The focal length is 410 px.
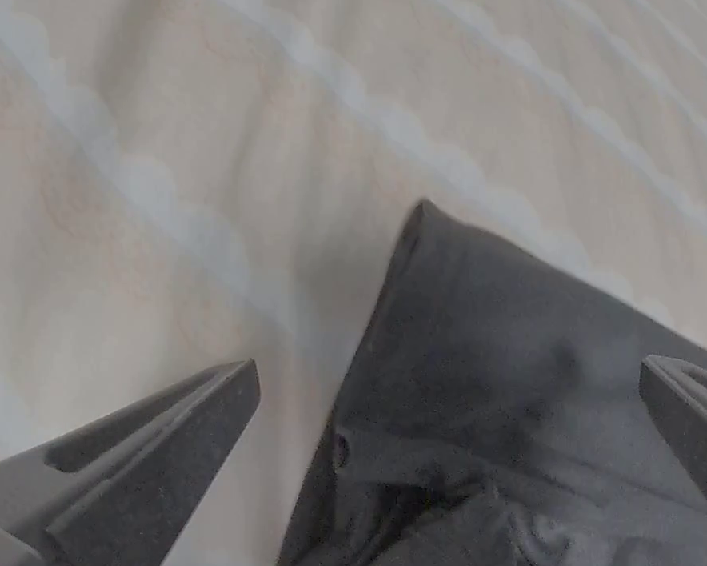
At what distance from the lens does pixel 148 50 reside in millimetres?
128

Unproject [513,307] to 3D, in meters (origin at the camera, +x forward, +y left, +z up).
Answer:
(0.136, -0.053, -0.010)

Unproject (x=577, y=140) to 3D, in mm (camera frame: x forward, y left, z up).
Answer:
(165, -103, 63)

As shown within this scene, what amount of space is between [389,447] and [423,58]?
14.6 cm

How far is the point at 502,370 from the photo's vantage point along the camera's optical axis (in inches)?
5.27

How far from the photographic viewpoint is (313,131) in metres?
0.139

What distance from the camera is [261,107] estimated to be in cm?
13.5

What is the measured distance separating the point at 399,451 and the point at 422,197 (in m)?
0.084

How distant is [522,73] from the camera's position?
16.5cm

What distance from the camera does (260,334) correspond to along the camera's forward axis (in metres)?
0.126

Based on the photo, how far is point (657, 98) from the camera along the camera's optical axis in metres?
0.187

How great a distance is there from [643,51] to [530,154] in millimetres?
144

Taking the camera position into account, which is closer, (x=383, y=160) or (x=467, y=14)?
(x=383, y=160)

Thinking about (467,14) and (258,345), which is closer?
(258,345)

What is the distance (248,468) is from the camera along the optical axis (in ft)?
0.391

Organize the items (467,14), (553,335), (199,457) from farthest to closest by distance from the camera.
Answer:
(467,14), (553,335), (199,457)

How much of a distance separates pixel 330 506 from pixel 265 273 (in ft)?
0.230

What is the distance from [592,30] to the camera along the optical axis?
184 millimetres

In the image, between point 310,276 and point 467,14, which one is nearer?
point 310,276

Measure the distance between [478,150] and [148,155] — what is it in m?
0.119

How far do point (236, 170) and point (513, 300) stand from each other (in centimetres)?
10.2

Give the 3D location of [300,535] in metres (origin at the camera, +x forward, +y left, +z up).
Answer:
(0.117, 0.017, -0.073)

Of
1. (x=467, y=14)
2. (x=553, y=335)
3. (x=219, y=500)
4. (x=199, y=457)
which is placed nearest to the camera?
(x=199, y=457)
